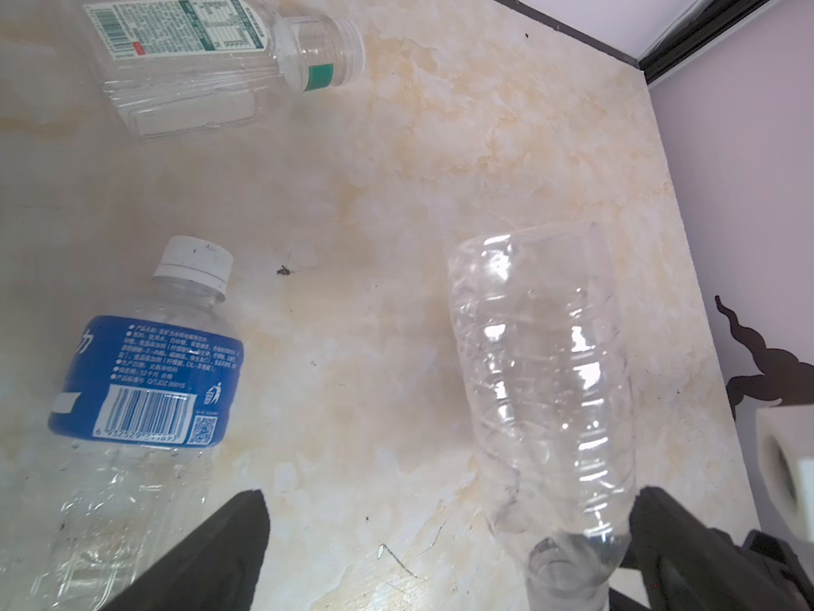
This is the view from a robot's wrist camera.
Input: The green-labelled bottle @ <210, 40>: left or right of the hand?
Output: left
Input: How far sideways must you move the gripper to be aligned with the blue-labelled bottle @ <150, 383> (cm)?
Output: left: 11.7
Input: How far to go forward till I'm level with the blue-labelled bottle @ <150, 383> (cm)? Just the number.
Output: 6.4
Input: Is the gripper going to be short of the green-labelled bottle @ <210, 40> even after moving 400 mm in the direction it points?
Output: No
